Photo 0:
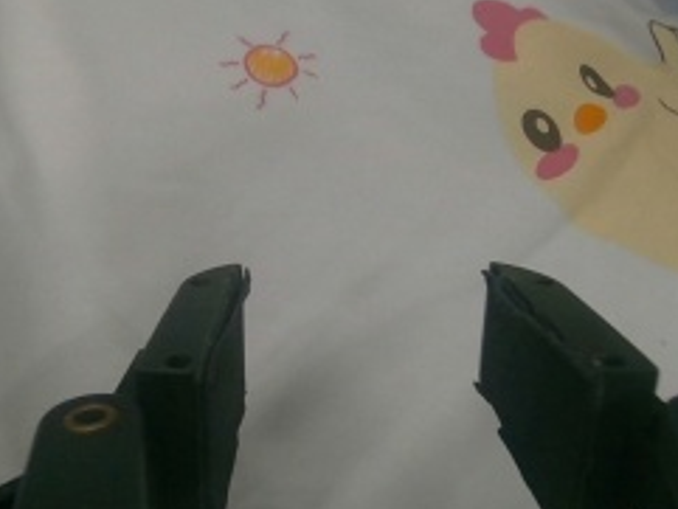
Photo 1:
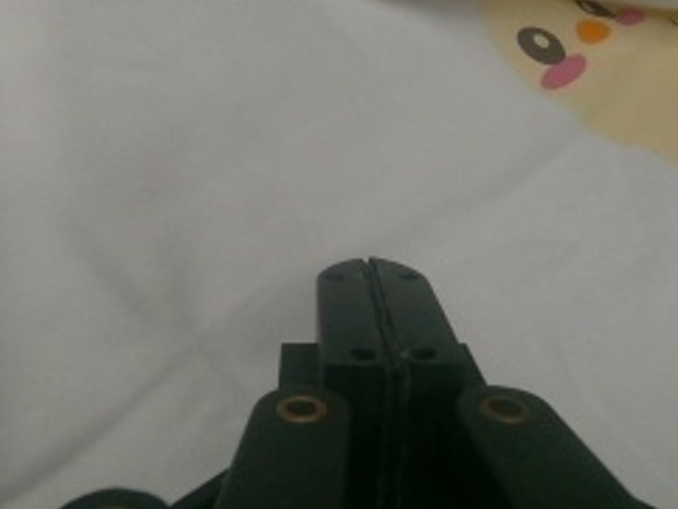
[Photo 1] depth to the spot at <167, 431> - 96 millimeters
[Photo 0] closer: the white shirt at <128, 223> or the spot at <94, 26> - the white shirt at <128, 223>
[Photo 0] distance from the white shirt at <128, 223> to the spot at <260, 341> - 44 millimeters
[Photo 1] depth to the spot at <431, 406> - 75 millimeters
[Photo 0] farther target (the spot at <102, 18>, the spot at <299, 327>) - the spot at <102, 18>
